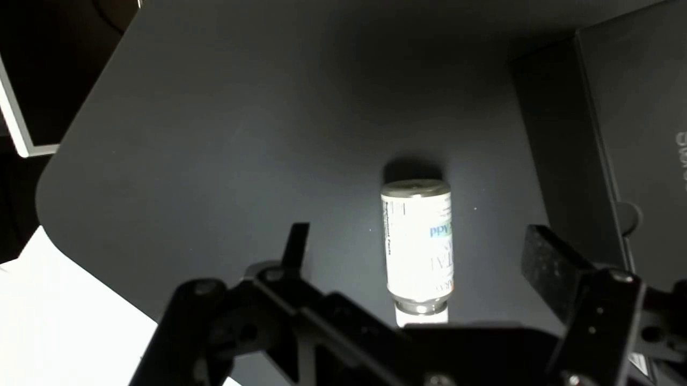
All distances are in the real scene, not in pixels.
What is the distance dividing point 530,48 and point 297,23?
0.173 meters

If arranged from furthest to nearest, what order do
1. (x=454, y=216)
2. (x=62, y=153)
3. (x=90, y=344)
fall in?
(x=90, y=344) → (x=62, y=153) → (x=454, y=216)

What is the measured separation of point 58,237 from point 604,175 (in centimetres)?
42.8

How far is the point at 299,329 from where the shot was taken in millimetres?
95

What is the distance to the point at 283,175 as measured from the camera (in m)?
0.325

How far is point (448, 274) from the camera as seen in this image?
0.899 ft

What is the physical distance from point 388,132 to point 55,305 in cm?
36.3

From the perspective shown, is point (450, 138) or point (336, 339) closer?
point (336, 339)

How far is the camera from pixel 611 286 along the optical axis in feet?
0.363

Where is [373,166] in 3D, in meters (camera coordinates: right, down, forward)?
(0.022, -0.023, 0.315)

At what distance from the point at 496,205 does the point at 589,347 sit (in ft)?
0.784

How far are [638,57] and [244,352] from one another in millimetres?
214

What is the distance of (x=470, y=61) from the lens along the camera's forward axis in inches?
11.43

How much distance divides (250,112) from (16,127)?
0.549 m

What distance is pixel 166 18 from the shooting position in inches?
12.19

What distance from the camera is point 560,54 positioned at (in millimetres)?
206

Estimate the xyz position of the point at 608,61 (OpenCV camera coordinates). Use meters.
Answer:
(0.126, -0.064, 0.188)

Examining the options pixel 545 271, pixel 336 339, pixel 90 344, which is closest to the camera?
pixel 336 339

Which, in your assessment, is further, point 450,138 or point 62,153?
point 62,153

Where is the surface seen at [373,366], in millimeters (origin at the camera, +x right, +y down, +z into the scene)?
(5, 33, 75)

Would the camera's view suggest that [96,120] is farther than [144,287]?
No

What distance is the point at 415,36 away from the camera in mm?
291

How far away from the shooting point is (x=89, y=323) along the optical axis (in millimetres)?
385
